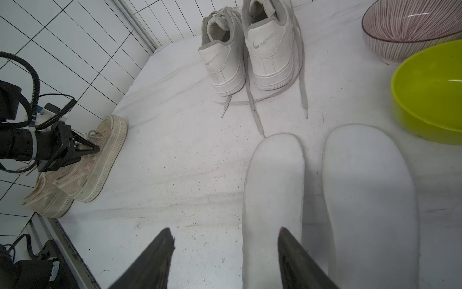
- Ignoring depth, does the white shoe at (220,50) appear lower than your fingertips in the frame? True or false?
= false
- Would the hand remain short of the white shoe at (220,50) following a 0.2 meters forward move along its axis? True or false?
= true
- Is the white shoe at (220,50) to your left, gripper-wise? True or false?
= true
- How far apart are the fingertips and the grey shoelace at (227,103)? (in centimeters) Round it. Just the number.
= 31
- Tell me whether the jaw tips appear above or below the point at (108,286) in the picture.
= above
